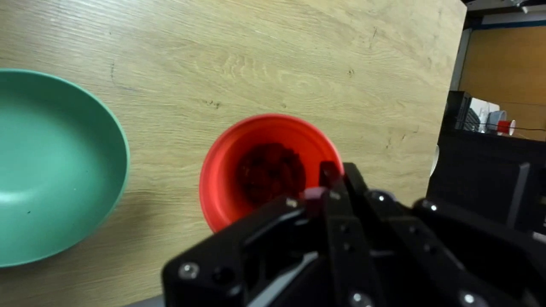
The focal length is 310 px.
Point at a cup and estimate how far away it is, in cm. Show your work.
Location: (221, 178)
Endpoints: (199, 188), (325, 135)
Size in the image = √((325 - 199)² + (188 - 135)²) = 137 px
True size ≈ 7.5 cm
Depth = focal length · true size / size in the image = 310 · 7.5 / 137 = 17.0 cm
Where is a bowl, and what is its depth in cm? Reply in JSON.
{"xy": [47, 170], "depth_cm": 28.3}
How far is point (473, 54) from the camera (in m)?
3.029
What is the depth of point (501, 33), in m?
2.879
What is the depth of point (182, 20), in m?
0.366
